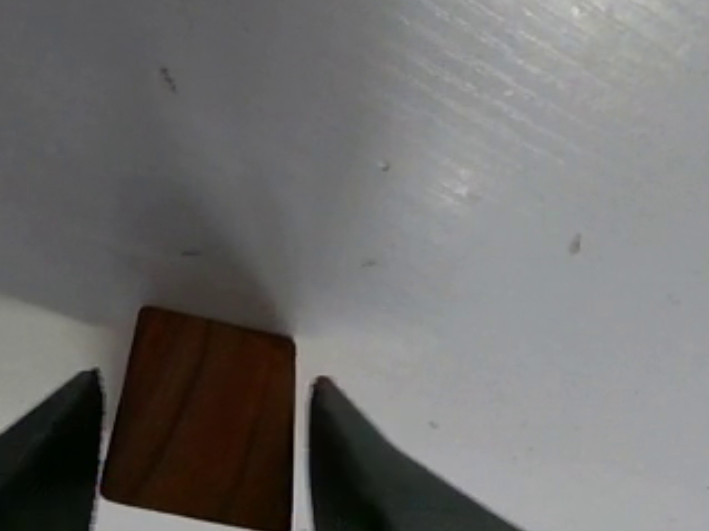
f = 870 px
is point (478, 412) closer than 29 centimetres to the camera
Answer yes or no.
yes
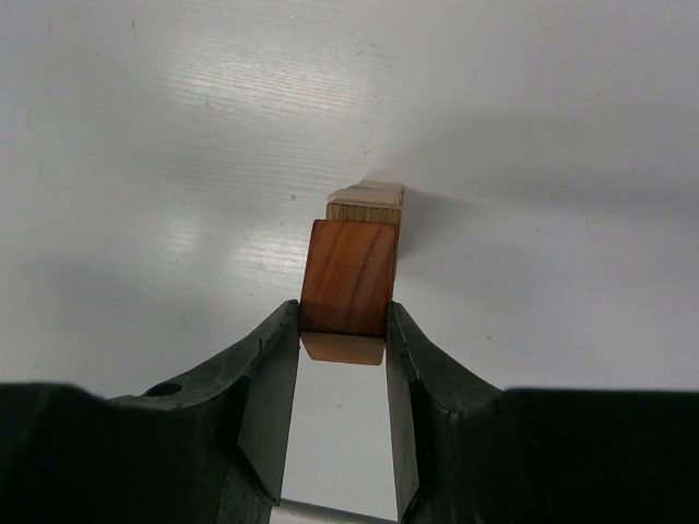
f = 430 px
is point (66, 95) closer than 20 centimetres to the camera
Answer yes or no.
no
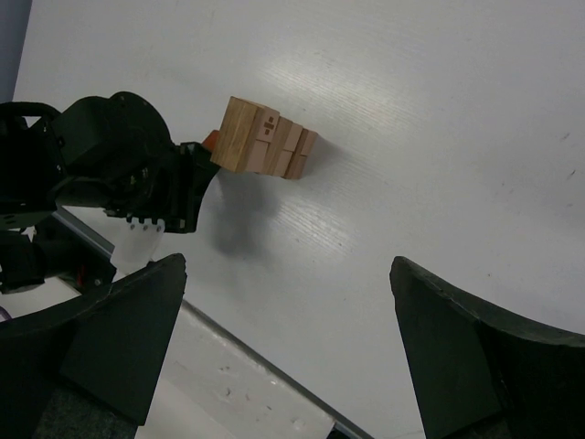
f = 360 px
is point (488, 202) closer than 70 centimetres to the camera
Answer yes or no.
yes
